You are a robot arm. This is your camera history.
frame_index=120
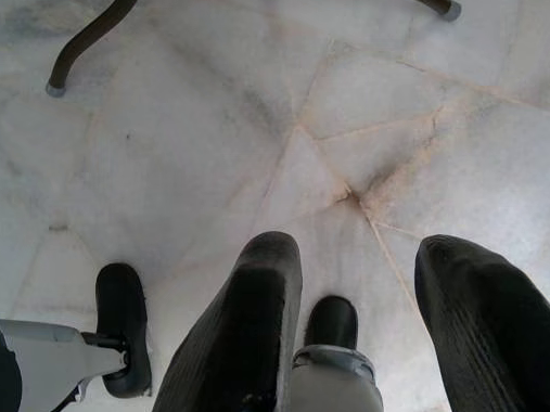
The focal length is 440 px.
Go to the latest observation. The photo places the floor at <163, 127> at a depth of 69.1 cm.
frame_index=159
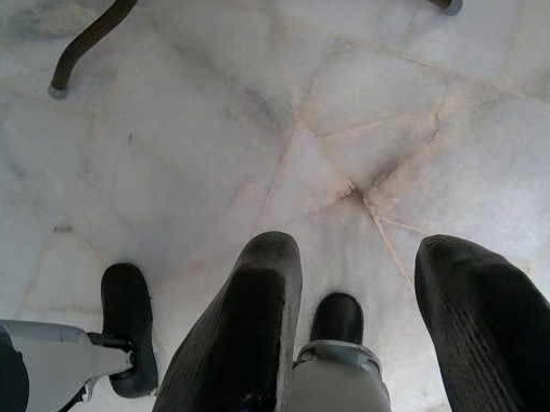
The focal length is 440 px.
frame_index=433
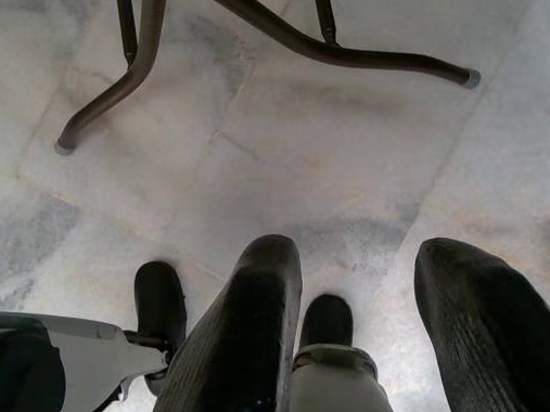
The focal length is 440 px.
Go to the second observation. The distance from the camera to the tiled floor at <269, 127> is 66.6 cm.
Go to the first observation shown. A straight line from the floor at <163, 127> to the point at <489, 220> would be 50.7 cm long.
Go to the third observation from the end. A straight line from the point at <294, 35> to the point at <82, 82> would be 34.5 cm long.
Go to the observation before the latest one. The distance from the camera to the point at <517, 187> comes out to 60.8 cm.
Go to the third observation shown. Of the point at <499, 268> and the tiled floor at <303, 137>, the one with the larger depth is the tiled floor at <303, 137>.
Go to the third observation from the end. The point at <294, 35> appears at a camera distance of 67.8 cm.
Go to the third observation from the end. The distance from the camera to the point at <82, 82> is 71.7 cm.
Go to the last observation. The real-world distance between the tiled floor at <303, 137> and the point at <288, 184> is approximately 7.4 cm.
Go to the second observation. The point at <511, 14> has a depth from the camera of 63.4 cm.
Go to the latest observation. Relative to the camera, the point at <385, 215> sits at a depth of 62.1 cm.
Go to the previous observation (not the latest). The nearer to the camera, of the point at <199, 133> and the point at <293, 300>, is the point at <293, 300>.
